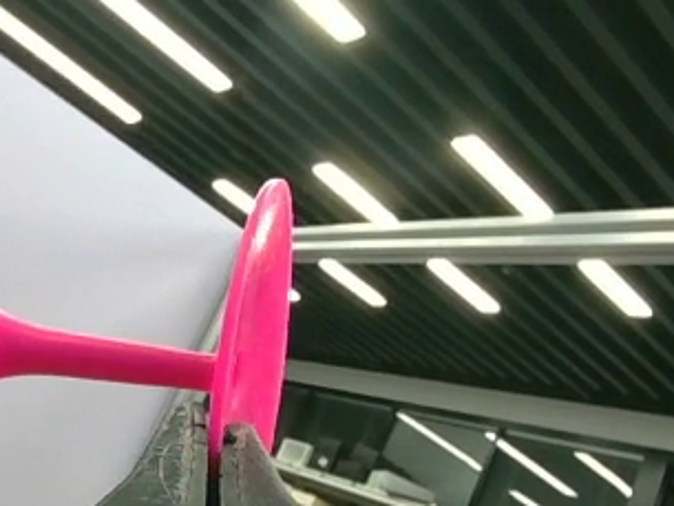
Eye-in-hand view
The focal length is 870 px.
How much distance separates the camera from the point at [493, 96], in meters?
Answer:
2.711 m
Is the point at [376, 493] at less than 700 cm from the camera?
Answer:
Yes
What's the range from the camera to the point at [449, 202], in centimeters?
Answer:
341.3 cm
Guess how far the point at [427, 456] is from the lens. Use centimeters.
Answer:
502.0 cm
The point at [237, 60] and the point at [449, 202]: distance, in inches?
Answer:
38.2 in
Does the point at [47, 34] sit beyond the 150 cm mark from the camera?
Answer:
Yes
